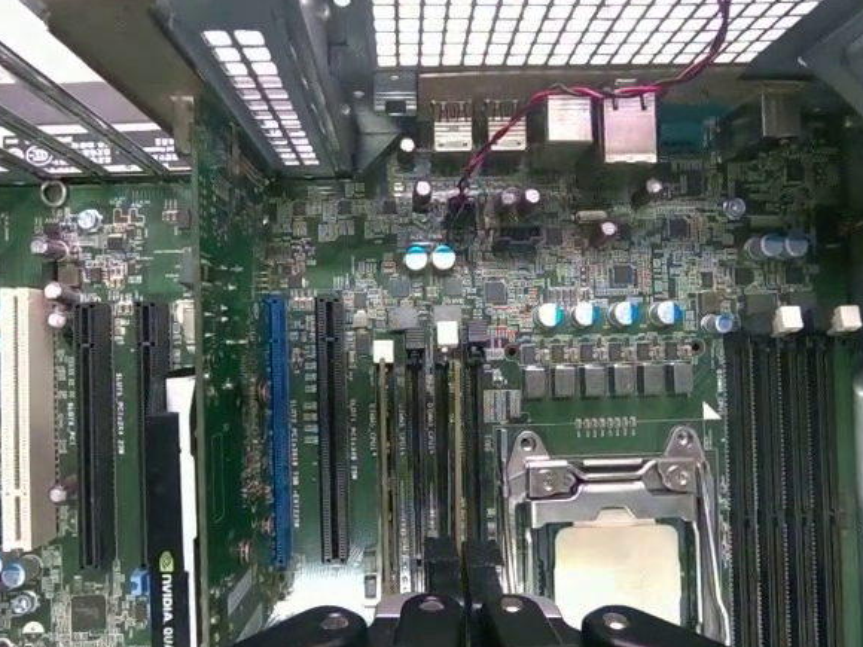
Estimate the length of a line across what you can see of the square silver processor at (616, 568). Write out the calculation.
True span ≈ 4.3 cm
Edges: (554, 571), (680, 565)
Span in pixels = √((680 − 554)² + (571 − 565)²) = 126 px
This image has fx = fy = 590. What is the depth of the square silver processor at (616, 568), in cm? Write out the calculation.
Distance = focal length × true span ÷ span in pixels = 590 × 4.3 ÷ 126 = 20.1 cm
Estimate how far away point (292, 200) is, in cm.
20.8
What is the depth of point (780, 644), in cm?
20.6
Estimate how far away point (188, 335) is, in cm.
20.4
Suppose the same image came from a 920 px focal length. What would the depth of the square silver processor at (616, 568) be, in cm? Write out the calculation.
Distance = focal length × true span ÷ span in pixels = 920 × 4.3 ÷ 126 = 31.4 cm
